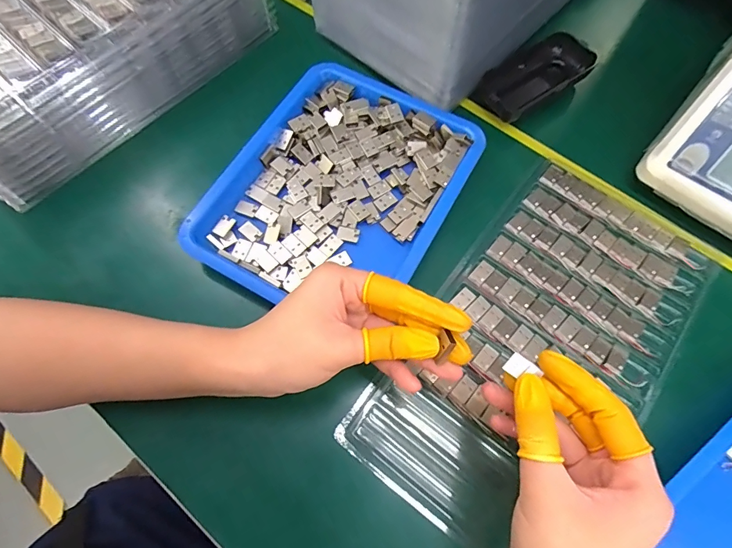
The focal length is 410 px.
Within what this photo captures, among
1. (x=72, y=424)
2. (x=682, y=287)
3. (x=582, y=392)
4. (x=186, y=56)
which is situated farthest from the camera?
(x=72, y=424)

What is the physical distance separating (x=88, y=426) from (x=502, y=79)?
1.20 meters

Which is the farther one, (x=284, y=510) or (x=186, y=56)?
(x=186, y=56)

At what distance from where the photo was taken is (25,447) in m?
0.99

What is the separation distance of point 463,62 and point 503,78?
0.232ft

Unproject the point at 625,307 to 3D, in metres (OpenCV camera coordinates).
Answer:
(0.196, 0.026, 0.309)

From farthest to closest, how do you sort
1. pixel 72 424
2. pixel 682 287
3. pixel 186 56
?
pixel 72 424
pixel 186 56
pixel 682 287

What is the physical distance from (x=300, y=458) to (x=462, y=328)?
157mm

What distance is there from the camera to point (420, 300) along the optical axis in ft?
0.74

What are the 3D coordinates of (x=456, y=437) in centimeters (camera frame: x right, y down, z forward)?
(6.3, 11.4, 28.4)

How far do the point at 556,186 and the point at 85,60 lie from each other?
1.276 ft

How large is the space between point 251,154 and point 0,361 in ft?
0.71

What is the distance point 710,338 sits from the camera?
0.31 m

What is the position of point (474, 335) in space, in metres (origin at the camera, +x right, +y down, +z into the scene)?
(0.080, 0.046, 0.304)

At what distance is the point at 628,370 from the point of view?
0.966 feet

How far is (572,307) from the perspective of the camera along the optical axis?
1.011 feet

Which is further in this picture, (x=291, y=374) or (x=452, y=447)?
(x=452, y=447)

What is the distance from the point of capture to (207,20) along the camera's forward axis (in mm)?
362

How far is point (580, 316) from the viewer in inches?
12.03

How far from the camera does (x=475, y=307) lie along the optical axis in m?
0.31

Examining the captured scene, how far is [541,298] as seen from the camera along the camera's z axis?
1.022 feet

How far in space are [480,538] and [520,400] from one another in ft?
0.40

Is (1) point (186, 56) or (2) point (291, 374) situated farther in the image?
(1) point (186, 56)
